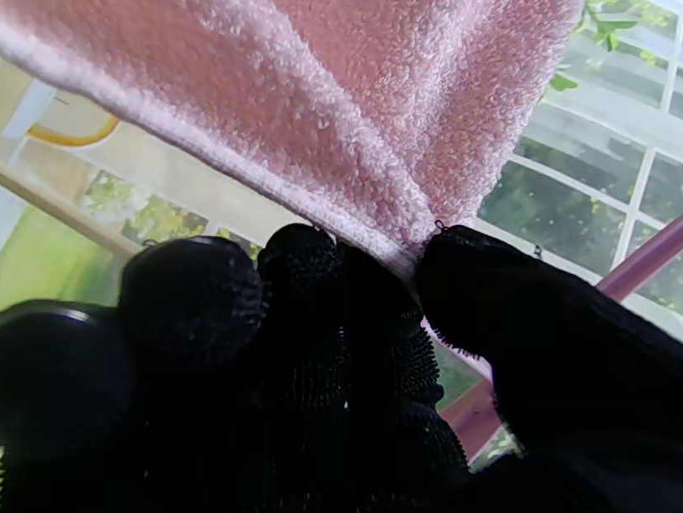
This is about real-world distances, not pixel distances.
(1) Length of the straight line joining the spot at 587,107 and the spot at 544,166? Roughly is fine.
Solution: 10 centimetres.
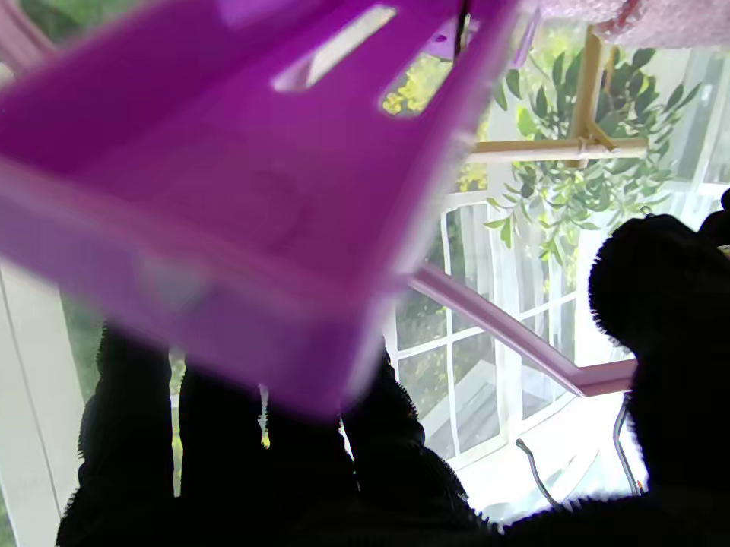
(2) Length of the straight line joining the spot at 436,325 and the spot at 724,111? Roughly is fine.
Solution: 57 centimetres.
